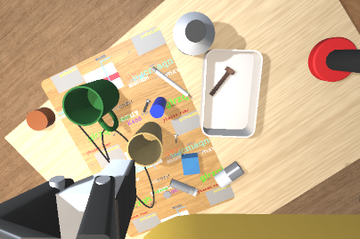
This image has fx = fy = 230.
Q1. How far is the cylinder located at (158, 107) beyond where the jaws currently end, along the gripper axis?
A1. approx. 32.1 cm

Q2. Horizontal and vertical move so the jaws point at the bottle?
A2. 0.8 cm to the left / 8.3 cm up

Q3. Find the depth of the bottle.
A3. approx. 31.5 cm

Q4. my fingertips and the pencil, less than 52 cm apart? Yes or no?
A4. yes

